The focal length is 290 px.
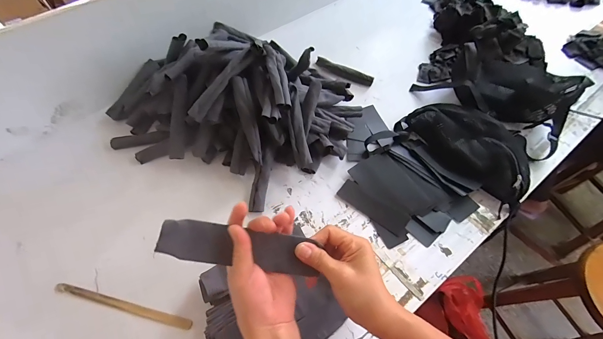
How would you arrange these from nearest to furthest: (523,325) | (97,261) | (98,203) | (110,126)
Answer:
(97,261)
(98,203)
(110,126)
(523,325)

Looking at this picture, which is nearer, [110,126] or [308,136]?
[308,136]

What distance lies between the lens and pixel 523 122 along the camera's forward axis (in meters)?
0.69

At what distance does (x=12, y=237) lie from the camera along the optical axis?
590 millimetres

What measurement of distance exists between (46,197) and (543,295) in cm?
128.7

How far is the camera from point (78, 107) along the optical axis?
0.77 m

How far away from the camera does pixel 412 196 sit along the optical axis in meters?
0.59

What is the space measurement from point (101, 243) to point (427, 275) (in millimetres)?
639

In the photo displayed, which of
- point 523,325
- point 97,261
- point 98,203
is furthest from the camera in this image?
point 523,325

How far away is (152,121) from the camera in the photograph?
2.472 feet

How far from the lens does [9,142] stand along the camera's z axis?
725 millimetres

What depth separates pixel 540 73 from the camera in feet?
2.24

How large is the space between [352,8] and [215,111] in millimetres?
766

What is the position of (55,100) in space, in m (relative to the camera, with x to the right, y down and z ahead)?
(-0.623, -0.174, 0.729)

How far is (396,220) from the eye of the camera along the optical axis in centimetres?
56.8

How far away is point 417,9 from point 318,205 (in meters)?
0.85

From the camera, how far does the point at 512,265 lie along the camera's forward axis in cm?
126.0

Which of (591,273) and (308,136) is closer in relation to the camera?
(308,136)

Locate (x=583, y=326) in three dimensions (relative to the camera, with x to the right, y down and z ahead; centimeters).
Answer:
(98.1, 54.5, 100.1)

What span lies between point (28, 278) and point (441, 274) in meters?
0.77

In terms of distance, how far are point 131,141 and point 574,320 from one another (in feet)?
5.07

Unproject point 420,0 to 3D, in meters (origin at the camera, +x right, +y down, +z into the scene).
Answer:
(0.430, -0.609, 1.041)

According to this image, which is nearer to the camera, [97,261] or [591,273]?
[97,261]
